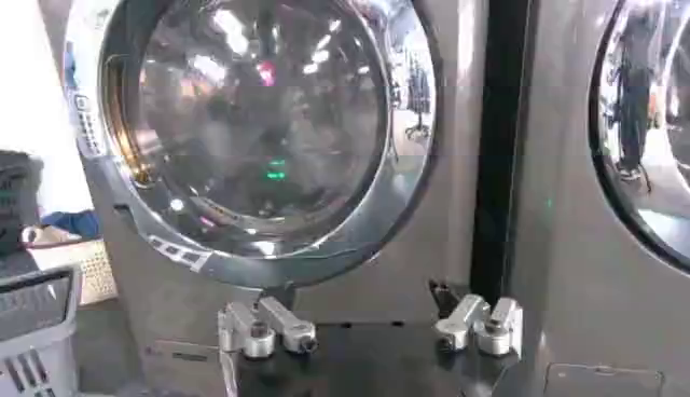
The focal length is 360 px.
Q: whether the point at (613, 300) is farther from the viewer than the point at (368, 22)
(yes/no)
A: Yes.
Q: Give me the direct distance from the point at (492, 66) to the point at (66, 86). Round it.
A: 66 cm.
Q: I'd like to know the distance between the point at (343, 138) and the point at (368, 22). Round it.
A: 17 cm.
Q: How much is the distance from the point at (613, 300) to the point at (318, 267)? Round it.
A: 52 cm.
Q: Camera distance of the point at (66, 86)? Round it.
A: 54 cm.
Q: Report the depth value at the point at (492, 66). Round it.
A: 57 cm.
